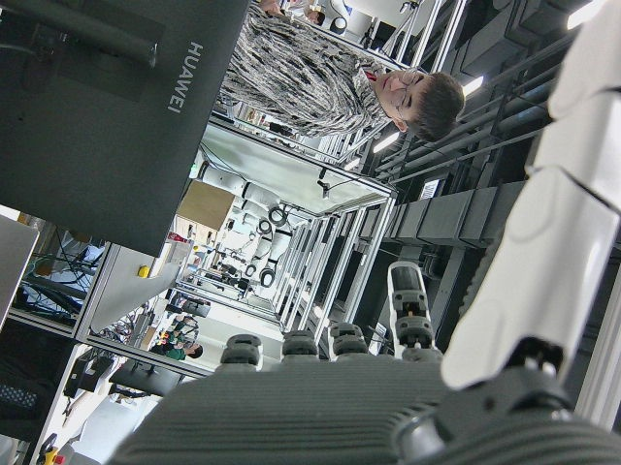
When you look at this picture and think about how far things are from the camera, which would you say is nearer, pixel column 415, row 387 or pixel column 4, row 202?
Pixel column 415, row 387

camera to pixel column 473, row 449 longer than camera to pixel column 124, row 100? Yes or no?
No

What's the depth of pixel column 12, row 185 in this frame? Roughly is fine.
650 mm

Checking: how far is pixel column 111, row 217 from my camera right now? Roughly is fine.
660 mm

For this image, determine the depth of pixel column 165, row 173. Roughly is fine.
661 mm

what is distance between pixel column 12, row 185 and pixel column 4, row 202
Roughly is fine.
28 mm

